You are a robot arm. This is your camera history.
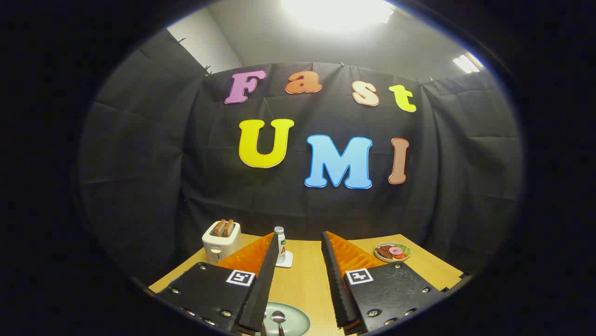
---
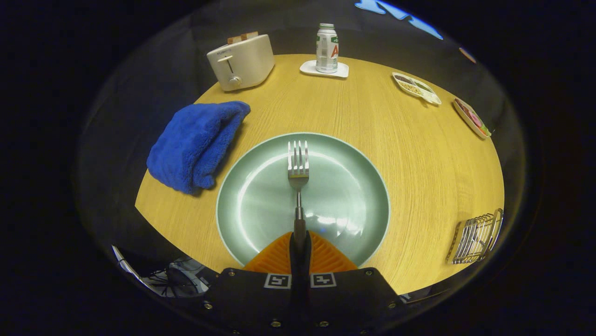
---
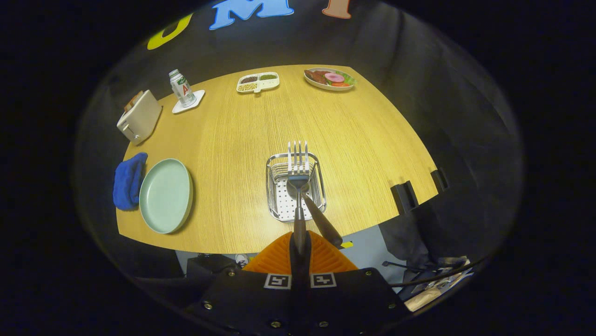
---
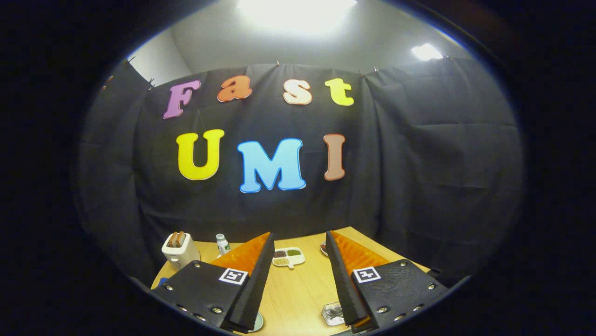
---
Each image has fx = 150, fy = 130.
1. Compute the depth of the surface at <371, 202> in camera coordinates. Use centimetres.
86.5 centimeters.
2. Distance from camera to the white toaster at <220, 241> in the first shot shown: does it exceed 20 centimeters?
Yes.
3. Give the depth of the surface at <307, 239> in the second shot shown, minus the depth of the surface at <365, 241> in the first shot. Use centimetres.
-57.7 centimeters.
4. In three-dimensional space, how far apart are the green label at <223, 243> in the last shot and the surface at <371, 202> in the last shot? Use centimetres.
85.9 centimeters.
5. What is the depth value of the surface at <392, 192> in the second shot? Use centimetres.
18.1 centimeters.
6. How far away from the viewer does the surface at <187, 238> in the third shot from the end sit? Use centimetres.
16.0 centimeters.
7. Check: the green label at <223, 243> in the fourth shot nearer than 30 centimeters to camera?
No.
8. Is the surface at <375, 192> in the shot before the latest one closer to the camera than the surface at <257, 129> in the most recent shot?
Yes.
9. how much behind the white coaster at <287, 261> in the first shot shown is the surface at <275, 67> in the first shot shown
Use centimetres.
17.6 centimeters.
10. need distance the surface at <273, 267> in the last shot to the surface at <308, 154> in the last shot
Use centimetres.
65.0 centimeters.
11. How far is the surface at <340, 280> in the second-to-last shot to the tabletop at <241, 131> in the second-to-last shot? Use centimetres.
39.3 centimeters.
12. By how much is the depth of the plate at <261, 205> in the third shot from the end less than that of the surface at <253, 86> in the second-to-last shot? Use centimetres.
25.7 centimeters.
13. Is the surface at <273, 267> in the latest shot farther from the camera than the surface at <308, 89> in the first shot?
No.
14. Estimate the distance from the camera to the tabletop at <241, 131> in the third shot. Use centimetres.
35.5 centimeters.
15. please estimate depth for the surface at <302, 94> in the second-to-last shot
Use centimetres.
43.4 centimeters.
